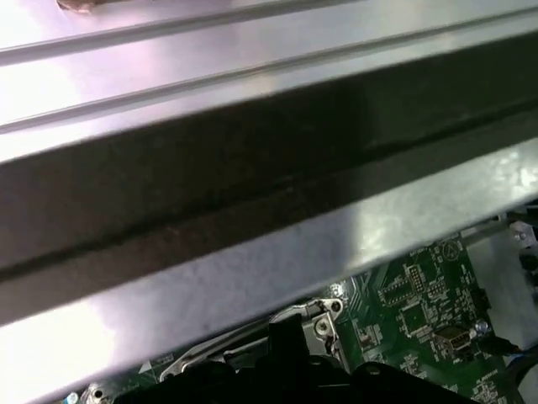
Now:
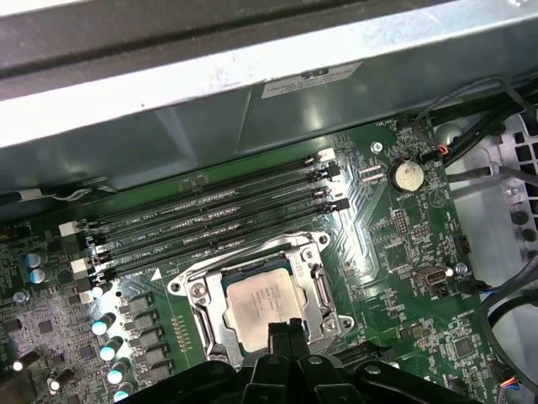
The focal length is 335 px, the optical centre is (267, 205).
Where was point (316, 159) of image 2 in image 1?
hidden
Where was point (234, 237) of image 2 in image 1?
hidden
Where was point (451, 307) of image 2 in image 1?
[475, 369]
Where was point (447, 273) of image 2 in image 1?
[471, 335]
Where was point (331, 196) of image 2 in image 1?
hidden
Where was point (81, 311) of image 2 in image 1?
out of view
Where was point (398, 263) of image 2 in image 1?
[416, 326]
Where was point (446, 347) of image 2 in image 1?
out of view
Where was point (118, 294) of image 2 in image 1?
[97, 394]
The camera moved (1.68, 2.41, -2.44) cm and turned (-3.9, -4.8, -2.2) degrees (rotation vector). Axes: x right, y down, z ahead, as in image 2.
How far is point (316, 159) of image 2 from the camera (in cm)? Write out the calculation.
Match in image 1: hidden, so can't triangulate
Estimated depth ≈ 19.7 cm
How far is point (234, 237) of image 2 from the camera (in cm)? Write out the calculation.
Match in image 1: hidden, so can't triangulate
Estimated depth ≈ 20.1 cm
